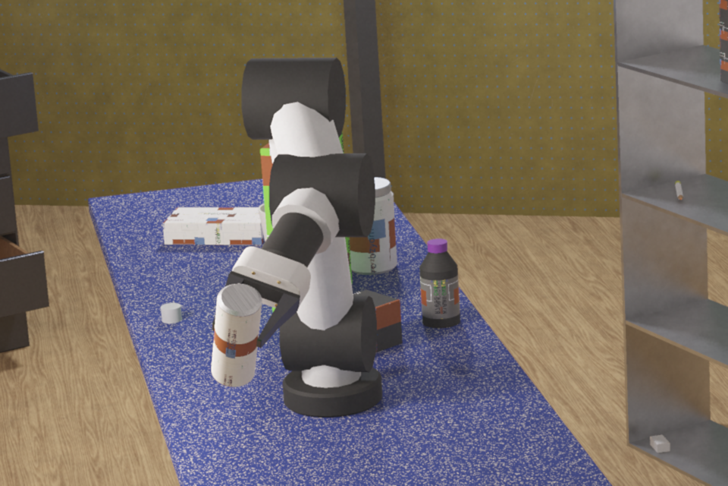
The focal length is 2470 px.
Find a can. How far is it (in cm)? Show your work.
Position in the image: (236, 335)
Opposite edges: (215, 333), (257, 337)
Size in pixels = √((257 - 215)² + (337 - 333)²) = 42 px
Actual size ≈ 5.1 cm
Depth = focal length · actual size / size in pixels = 2470 · 5.1 / 42 = 299.9 cm
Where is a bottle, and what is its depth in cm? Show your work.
Position in the image: (439, 287)
Opposite edges: (437, 239), (441, 327)
Size in pixels = √((441 - 437)² + (327 - 239)²) = 88 px
Actual size ≈ 13.4 cm
Depth = focal length · actual size / size in pixels = 2470 · 13.4 / 88 = 376.1 cm
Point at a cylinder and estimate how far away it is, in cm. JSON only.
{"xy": [171, 313], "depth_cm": 382.8}
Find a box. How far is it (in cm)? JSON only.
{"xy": [214, 226], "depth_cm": 420.1}
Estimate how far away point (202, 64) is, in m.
6.50
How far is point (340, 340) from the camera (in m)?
3.39
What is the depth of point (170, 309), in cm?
382.7
